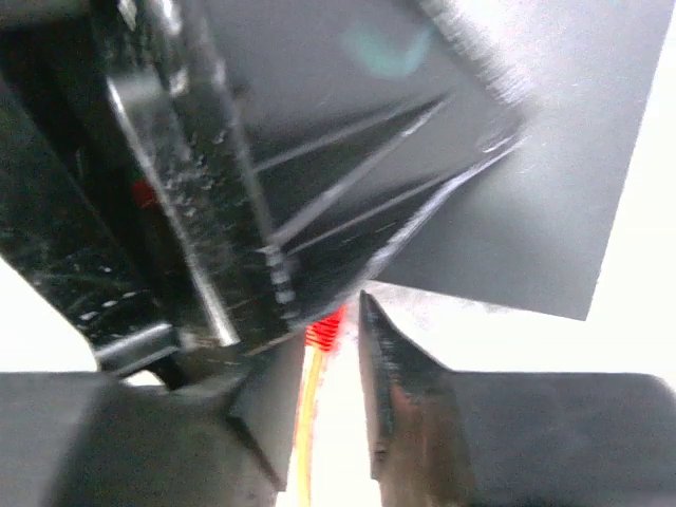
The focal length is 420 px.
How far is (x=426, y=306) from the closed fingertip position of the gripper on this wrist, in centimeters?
4.0

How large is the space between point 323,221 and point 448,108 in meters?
0.033

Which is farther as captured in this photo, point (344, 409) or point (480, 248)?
point (344, 409)

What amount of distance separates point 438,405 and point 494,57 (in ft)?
0.440

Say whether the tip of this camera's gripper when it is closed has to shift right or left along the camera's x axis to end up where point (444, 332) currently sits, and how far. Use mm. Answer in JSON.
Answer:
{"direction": "right", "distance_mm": 44}

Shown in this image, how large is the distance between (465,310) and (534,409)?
133mm

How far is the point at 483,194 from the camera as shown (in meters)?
0.131

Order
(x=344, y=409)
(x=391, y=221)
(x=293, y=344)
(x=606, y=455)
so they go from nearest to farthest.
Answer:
(x=606, y=455) → (x=391, y=221) → (x=293, y=344) → (x=344, y=409)

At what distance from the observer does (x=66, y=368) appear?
20.4 centimetres

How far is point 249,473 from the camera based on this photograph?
71 mm

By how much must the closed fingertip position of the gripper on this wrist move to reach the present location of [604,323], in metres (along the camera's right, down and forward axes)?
(0.101, 0.008, 0.003)

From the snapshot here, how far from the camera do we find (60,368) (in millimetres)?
204

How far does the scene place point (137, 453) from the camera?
0.041m

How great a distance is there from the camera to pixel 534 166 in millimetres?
131

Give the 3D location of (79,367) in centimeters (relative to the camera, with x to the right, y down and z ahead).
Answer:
(-13.1, 5.7, 20.2)

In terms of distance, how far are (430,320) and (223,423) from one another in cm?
11.9

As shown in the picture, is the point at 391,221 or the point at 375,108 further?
the point at 391,221

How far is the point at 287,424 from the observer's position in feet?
0.368

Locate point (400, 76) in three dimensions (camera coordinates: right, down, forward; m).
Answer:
(0.009, -0.028, 0.065)

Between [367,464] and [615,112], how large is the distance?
166 millimetres

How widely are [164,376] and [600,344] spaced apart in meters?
0.151

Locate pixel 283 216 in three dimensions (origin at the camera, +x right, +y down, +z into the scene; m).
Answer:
(-0.009, -0.005, 0.062)

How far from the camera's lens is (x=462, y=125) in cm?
8.5

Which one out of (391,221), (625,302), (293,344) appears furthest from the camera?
(625,302)

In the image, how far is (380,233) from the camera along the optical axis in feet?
0.278

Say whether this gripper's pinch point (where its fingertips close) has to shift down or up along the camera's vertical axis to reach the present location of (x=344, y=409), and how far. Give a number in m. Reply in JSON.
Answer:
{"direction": "down", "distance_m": 0.049}
